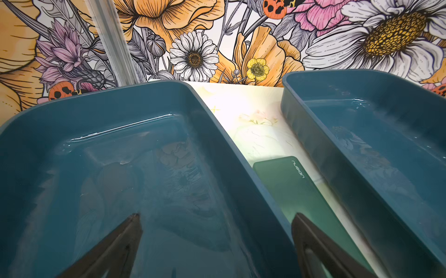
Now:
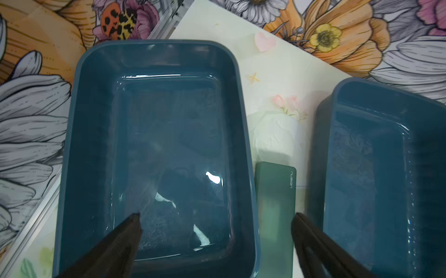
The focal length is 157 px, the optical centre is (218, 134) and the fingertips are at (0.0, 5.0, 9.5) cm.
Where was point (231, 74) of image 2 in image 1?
[191, 106]
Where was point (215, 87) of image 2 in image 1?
[178, 121]
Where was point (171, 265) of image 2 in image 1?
out of view
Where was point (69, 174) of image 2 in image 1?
out of view
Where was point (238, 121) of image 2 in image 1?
[211, 135]
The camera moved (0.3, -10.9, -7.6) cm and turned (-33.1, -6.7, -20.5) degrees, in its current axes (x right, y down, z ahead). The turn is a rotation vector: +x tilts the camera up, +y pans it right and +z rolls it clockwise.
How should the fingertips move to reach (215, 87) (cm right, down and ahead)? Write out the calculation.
Match in image 1: (178, 121)
Lens distortion: small
With the camera's turn undone = (178, 121) rotated by (33.1, 6.7, 20.5) degrees = (217, 1)
Disparity in y = 1 - 87 = -86 px
Pixels from centre = 1 - 134 = -133 px
Depth = (focal length * move down - pixels from centre * move ahead) / disparity = (157 * (-10.9) - (-133) * (-7.6)) / (-86) = (-1711.3 - 1010.8) / (-86) = -2722.1 / (-86) = 31.7 cm
Right of the camera: about -0.6 cm
Down from the camera: about -9.0 cm
Offset = (right, down, depth) - fingertips = (-0.6, -9.0, 31.7) - (0.0, 5.0, 9.5) = (-0.6, -14.0, 22.2) cm
Between the fingers? no
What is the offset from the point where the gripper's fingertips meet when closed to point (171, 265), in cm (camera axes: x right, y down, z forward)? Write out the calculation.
Match in image 1: out of view, so can't triangulate
Depth by eye: about 24.9 cm
Right of the camera: about -7.5 cm
Down from the camera: about 19.7 cm
Offset = (right, down, depth) - fingertips = (-7.5, 19.7, 24.9) - (0.0, 5.0, 9.5) = (-7.5, 14.7, 15.4) cm
Between the fingers? no
